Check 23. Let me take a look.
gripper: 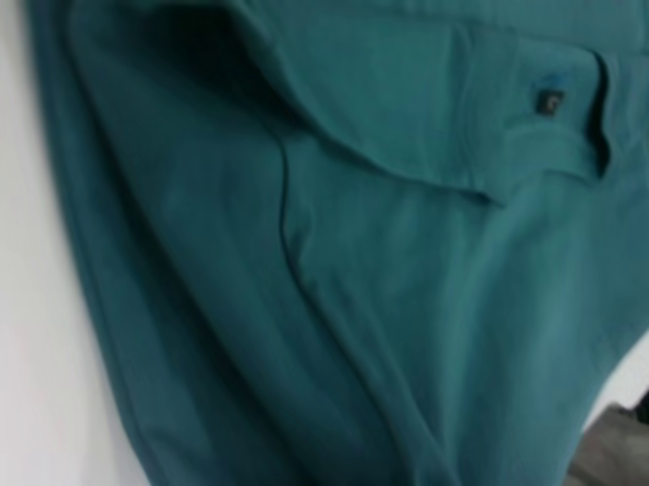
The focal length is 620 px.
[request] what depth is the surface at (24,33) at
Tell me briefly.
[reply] It's roughly 15.1 cm from the lens.
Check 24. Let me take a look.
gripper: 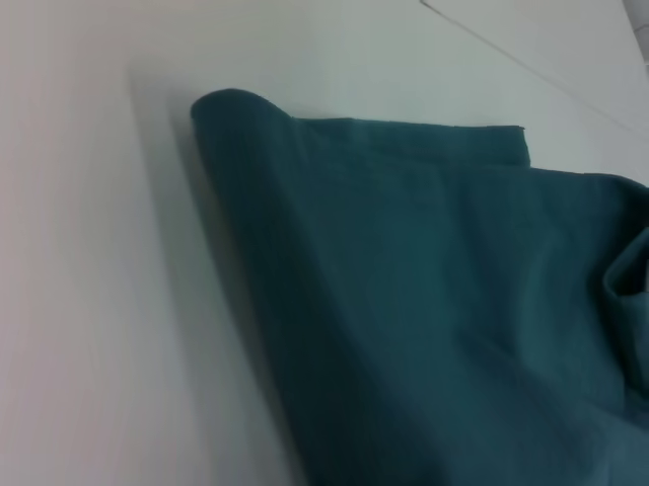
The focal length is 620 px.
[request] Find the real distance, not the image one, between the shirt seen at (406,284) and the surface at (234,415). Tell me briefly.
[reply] My estimate is 9.4 cm.
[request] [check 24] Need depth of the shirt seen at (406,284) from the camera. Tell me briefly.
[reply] It's 24.7 cm away.
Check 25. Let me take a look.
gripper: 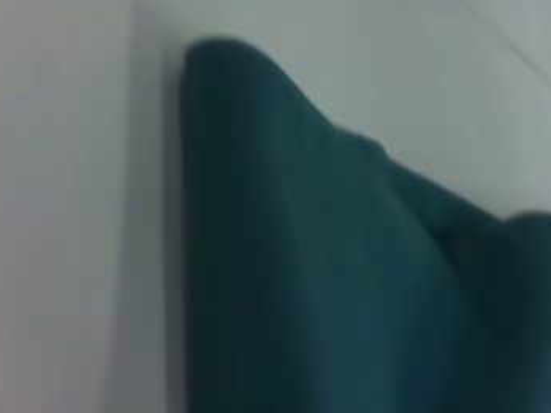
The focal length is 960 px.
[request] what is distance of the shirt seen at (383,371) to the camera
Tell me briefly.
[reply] Somewhere near 24.9 cm.
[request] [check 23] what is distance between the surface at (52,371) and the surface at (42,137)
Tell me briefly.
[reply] They're about 5.8 cm apart.
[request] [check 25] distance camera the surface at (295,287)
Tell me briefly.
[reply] I'd say 22.9 cm.
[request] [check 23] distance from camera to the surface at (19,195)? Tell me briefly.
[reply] That's 15.0 cm.
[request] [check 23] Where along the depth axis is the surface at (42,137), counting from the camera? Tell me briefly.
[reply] That's 15.4 cm.
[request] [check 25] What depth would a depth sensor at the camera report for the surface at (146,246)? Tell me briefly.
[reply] Close to 23.4 cm.
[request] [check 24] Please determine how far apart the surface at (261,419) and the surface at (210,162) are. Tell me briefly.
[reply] Straight line: 8.4 cm.
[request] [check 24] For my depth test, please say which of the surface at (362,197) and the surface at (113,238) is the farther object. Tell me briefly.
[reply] The farther one is the surface at (362,197).
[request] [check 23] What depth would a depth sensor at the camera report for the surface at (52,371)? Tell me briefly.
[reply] 15.5 cm or so.
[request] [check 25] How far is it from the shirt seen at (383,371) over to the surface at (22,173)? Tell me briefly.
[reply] They're about 10.4 cm apart.
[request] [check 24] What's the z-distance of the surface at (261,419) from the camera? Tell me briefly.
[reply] Roughly 18.9 cm from the viewpoint.
